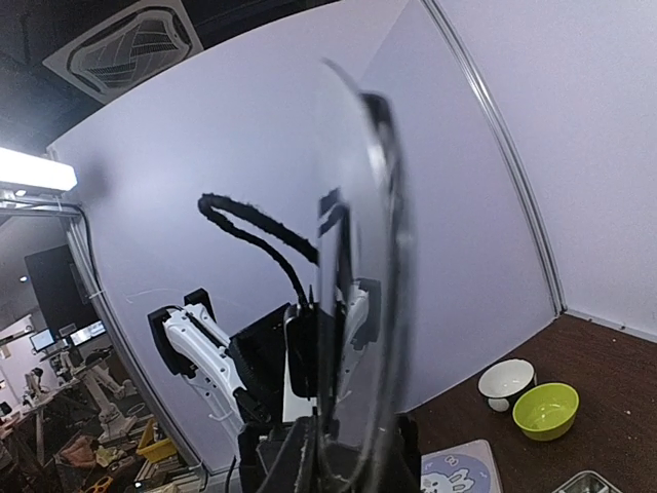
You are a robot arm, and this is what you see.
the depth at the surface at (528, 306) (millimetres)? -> 795 millimetres, roughly.
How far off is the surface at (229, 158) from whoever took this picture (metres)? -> That's 0.694 metres.
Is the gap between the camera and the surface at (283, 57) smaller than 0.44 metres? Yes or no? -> No
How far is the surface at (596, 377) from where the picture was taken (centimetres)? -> Close to 48.5 centimetres.
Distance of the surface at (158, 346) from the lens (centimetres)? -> Maybe 44.2 centimetres.
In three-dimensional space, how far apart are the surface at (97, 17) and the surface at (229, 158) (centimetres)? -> The distance is about 175.1 centimetres.
